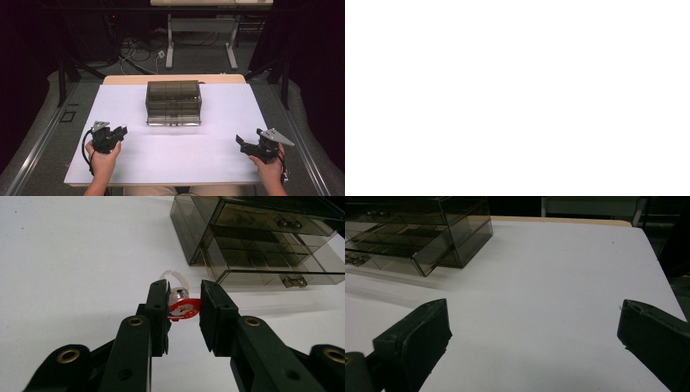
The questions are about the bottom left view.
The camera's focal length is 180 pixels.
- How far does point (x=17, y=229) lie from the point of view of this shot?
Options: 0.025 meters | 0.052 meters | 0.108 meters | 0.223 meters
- 0.223 meters
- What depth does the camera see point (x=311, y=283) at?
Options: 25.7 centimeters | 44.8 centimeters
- 25.7 centimeters
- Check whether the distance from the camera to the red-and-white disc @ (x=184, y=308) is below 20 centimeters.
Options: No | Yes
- Yes
